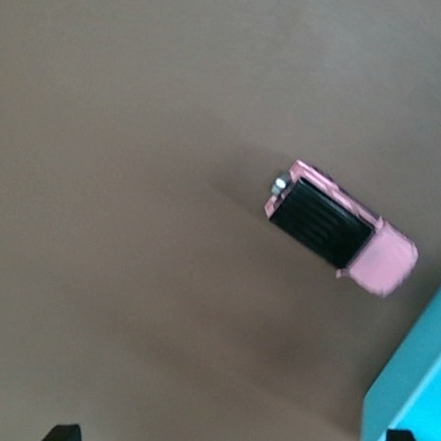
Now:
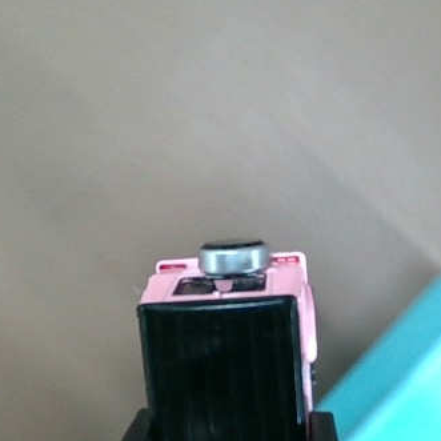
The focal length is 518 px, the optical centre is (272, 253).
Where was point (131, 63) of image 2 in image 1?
out of view
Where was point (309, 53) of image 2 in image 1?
out of view
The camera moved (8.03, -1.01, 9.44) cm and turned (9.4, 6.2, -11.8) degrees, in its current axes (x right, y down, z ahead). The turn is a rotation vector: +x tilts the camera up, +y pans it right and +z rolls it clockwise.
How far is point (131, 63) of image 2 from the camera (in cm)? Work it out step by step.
In image 1: out of view, so can't triangulate
Depth ≈ 32.7 cm
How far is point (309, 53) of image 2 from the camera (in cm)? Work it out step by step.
In image 1: out of view, so can't triangulate
Depth ≈ 32.3 cm
